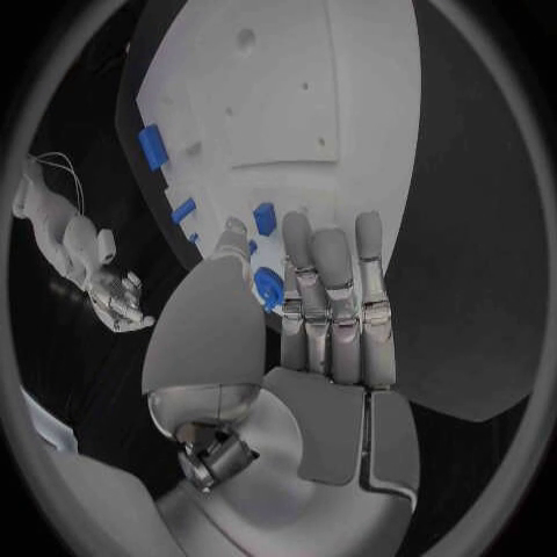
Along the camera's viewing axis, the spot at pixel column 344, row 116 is 3.0in out.
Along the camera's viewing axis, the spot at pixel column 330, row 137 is 3.3in out.
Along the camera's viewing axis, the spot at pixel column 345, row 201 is 4.4in out.
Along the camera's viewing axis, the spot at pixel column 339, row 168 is 3.9in out.
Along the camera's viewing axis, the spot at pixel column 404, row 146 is 2.7in out.
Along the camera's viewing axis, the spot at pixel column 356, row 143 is 3.3in out.
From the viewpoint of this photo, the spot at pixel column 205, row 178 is 6.7in away.
